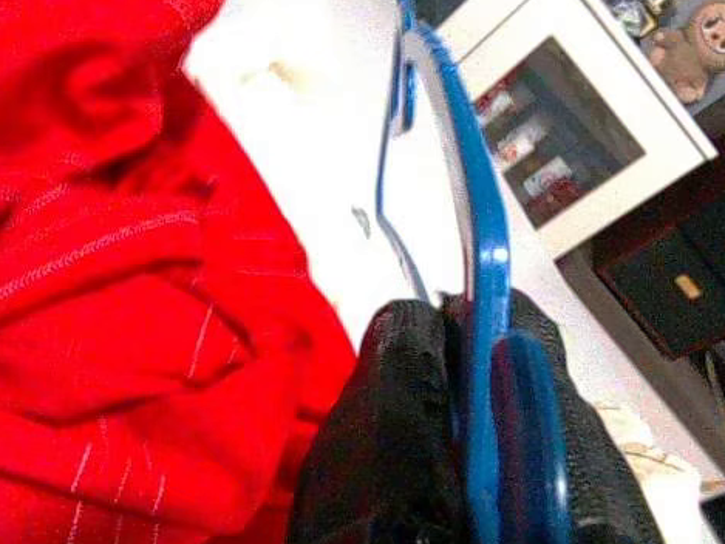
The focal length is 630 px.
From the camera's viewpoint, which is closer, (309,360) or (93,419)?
(93,419)

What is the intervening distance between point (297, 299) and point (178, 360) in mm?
58

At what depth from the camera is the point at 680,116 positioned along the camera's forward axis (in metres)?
0.92

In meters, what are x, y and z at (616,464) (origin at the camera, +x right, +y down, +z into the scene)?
(0.028, 0.021, 0.067)

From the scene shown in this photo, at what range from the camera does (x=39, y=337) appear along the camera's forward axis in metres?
0.14

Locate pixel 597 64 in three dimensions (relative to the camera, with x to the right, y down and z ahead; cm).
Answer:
(36.0, -31.9, 92.9)

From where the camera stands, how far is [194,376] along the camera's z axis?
0.15 meters

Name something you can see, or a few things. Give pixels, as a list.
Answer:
- blue hanger (478, 248)

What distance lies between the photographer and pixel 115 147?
7.28 inches

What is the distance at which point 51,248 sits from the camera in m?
0.14

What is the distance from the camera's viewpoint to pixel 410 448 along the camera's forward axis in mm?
65

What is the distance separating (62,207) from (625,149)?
37.67 inches

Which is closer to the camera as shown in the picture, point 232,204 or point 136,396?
point 136,396

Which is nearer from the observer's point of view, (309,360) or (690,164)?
(309,360)

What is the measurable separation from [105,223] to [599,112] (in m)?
0.94

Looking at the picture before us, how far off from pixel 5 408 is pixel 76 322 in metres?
0.03

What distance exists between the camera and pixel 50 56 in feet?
0.56

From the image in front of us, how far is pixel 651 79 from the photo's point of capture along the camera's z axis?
91.5 cm
